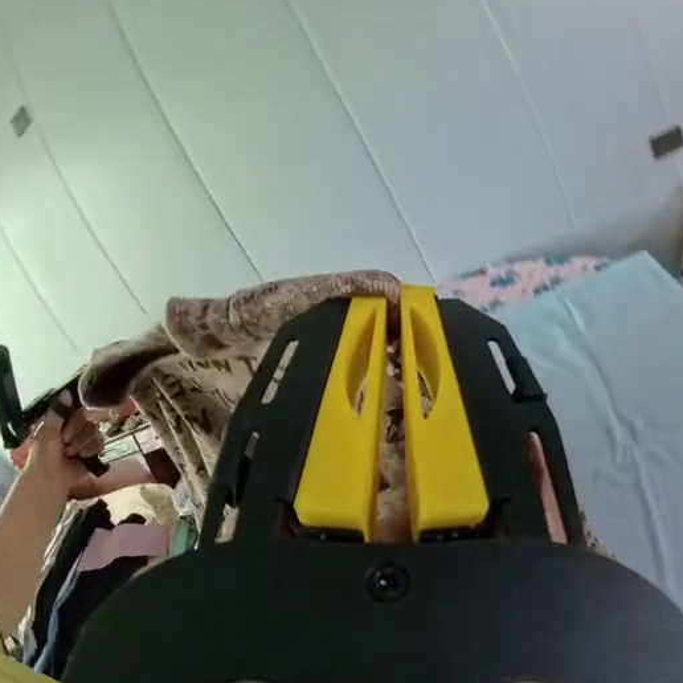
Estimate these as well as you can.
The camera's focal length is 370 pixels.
- pixel (221, 99) distance to camera (centimetres): 107.3
- estimated 3D distance, pixel (221, 99) to pixel (237, 227) (centimetres): 46.5
- pixel (474, 498) range from camera (centimetres): 6.2
- pixel (237, 227) z distance from camera (centimetres): 132.3
- pixel (359, 15) depth (from camera) (centimetres): 88.2
- d(pixel (474, 498), pixel (208, 81)) (centimetres): 142.4
- viewer distance to pixel (155, 291) (centimetres): 149.8
